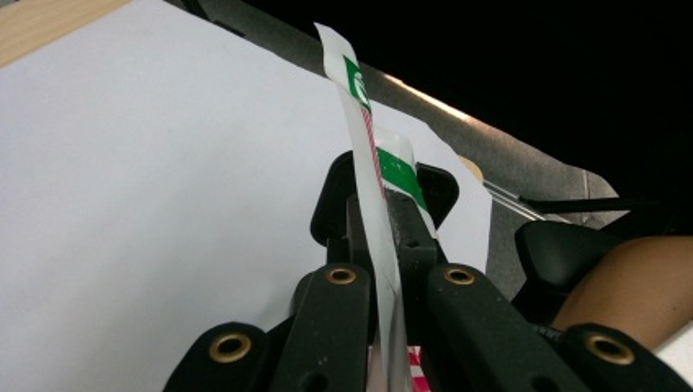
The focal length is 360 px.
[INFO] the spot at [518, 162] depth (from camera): 155.2 cm
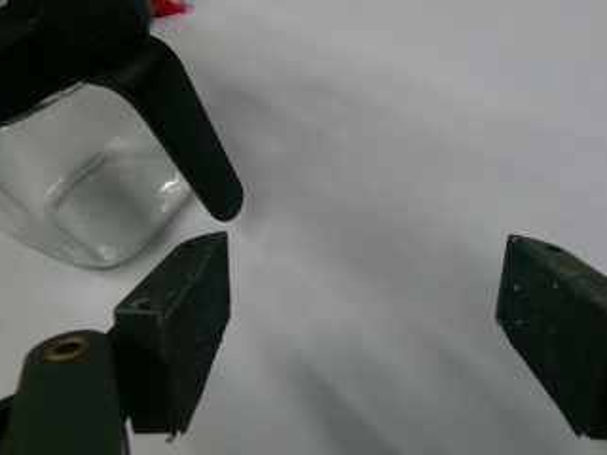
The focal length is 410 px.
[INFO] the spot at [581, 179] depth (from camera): 14.9 cm
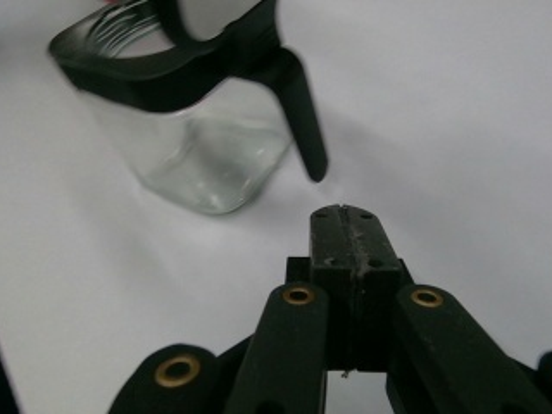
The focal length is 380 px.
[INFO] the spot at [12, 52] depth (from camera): 36.3 cm
